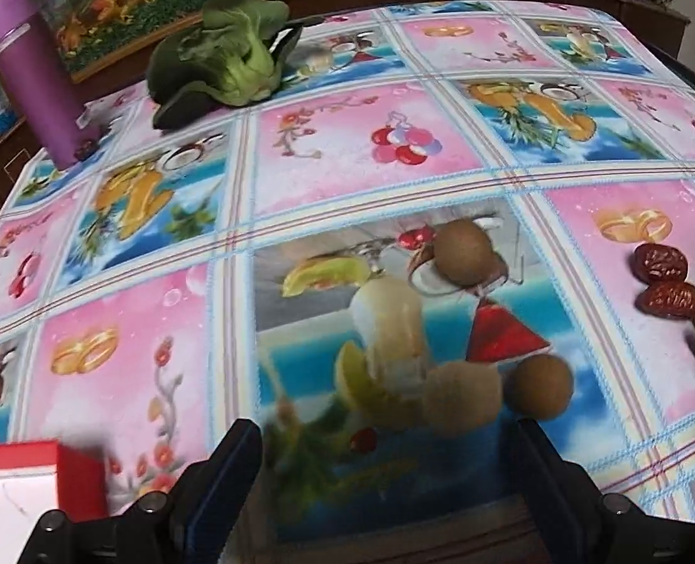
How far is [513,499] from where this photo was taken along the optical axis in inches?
3.71

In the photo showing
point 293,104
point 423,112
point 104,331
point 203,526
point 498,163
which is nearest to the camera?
point 203,526

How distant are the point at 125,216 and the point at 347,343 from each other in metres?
0.175

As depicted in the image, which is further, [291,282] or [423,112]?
[423,112]

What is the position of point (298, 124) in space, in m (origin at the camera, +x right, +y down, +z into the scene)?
(-0.034, -0.105, 0.241)

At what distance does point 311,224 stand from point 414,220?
4.7 centimetres

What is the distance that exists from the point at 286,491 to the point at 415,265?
0.097m

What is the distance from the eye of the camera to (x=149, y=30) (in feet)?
2.706

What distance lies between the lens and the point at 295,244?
17.1cm

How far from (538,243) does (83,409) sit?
21.5 cm

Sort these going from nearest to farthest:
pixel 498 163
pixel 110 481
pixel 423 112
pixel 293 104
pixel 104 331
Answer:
1. pixel 110 481
2. pixel 104 331
3. pixel 498 163
4. pixel 423 112
5. pixel 293 104

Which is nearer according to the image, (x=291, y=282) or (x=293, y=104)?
(x=291, y=282)

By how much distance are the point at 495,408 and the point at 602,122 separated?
222 mm

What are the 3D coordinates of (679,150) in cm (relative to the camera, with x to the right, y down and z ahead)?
(23.0, -10.4, 18.6)

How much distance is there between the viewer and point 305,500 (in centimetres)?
10.5

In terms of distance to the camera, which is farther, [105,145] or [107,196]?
[105,145]

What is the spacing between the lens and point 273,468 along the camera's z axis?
0.114 m

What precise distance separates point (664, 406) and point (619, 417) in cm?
2.2

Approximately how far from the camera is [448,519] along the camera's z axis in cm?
9.5

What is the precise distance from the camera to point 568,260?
5.63 inches

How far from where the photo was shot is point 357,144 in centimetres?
21.3

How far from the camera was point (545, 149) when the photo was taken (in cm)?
19.1

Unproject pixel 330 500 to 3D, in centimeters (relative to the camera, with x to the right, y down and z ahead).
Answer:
(-0.6, 6.6, 10.4)
